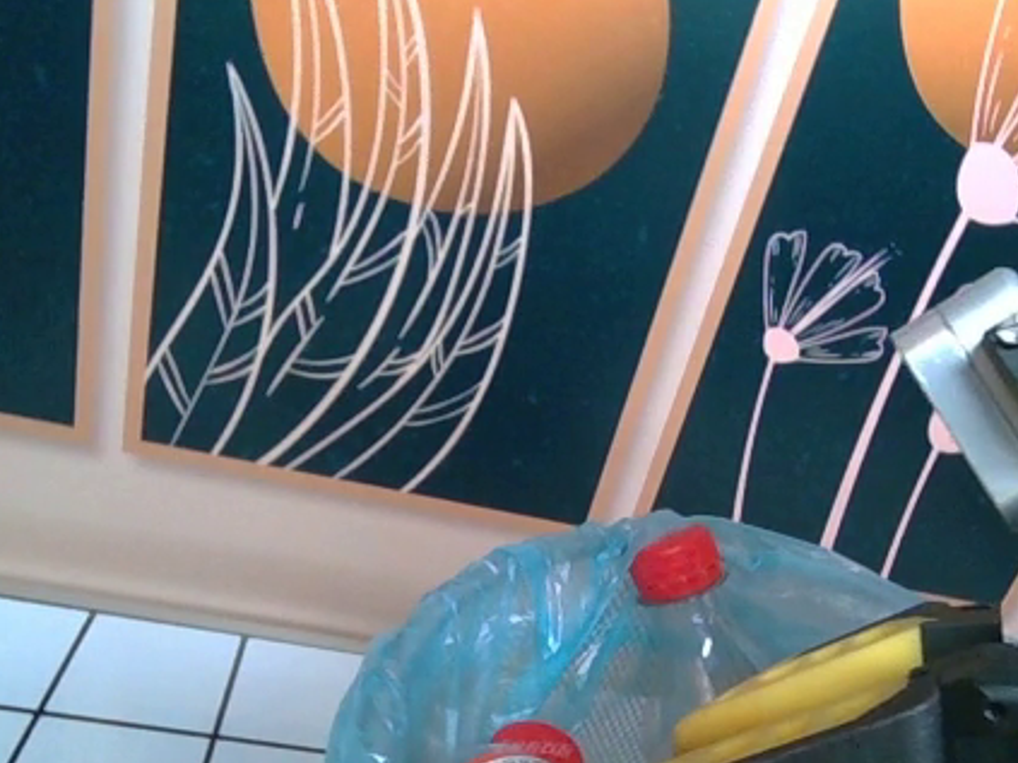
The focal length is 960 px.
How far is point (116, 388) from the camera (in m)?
0.608
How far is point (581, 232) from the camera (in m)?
0.586
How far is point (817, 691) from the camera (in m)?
0.206
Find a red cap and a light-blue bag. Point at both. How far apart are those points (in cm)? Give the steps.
Red cap: pixel (679, 564), depth ≈ 31.4 cm
Light-blue bag: pixel (530, 631), depth ≈ 30.9 cm
Difference across the image ≈ 5.3 cm
Depth difference = 31.4 - 30.9 = 0.5 cm
Total distance = sqrt(difference across the image^2 + depth difference^2) = sqrt(5.3^2 + 0.5^2) = 5.3 cm
